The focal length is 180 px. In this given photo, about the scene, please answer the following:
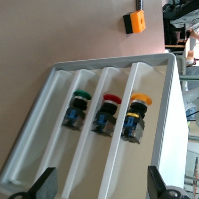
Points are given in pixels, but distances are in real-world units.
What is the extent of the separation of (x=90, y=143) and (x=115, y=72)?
14.8cm

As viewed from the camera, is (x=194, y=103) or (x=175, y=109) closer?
(x=175, y=109)

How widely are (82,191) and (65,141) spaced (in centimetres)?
10.4

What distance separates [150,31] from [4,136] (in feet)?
3.20

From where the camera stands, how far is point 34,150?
15.12 inches

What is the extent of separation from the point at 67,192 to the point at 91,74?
0.23 metres

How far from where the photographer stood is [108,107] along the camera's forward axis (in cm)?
34.3

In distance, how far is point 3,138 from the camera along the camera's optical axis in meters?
0.36

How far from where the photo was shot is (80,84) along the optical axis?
40.0 centimetres

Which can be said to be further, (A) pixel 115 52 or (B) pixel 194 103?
(B) pixel 194 103

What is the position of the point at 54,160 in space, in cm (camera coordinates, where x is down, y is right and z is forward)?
(11.3, -8.3, 34.1)

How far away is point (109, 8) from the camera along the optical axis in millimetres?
651

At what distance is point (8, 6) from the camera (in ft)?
1.16

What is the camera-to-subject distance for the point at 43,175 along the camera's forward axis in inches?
5.53

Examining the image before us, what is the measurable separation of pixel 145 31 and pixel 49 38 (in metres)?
0.69

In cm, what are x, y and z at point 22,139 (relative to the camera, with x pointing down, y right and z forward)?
(8.2, -15.5, 37.9)

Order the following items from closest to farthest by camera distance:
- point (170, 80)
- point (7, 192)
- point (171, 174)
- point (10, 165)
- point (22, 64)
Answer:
1. point (170, 80)
2. point (171, 174)
3. point (7, 192)
4. point (10, 165)
5. point (22, 64)

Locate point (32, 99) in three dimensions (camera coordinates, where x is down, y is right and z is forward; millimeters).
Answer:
(0, -145, 410)

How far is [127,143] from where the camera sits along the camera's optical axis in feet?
0.98

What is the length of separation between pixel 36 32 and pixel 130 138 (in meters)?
0.30

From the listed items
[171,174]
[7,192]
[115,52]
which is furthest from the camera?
[115,52]

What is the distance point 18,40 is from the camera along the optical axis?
373mm

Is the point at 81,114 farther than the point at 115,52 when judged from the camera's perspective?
No
